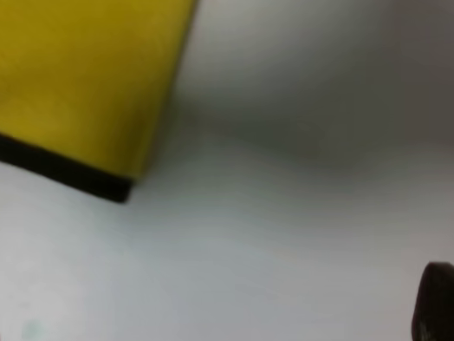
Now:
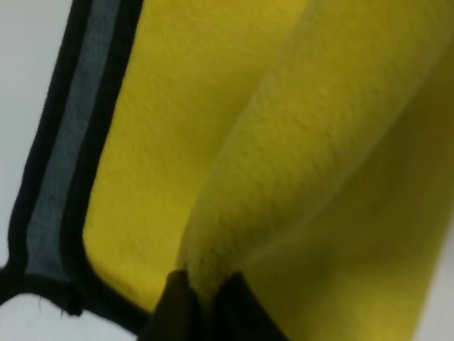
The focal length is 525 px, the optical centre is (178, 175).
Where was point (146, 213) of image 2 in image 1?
out of view
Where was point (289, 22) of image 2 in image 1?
out of view
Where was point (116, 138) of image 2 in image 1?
out of view
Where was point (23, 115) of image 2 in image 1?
out of view
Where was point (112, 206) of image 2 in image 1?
out of view
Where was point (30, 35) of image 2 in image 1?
out of view
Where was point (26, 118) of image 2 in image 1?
out of view
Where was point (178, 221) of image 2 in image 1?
out of view
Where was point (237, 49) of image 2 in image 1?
out of view
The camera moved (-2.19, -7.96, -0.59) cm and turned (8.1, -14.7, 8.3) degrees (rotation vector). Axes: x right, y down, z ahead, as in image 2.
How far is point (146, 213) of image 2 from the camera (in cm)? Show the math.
Same point in image 1: out of view, so can't triangulate
Depth by eye ≈ 20.7 cm
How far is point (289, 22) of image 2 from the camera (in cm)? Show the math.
Same point in image 1: out of view, so can't triangulate
Depth by eye ≈ 18.9 cm
